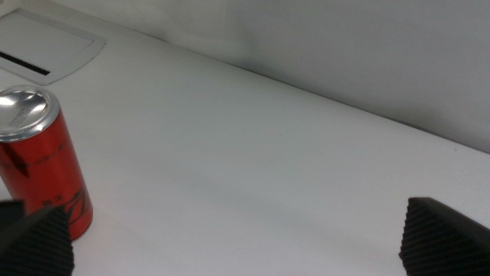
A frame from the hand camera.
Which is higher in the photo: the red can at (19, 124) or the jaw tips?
The red can at (19, 124) is higher in the photo.
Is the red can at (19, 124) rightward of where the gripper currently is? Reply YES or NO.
NO
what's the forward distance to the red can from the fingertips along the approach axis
The axial distance from the jaws to the red can is 0.152 m.
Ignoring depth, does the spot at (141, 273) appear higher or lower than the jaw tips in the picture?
The spot at (141, 273) is lower in the picture.
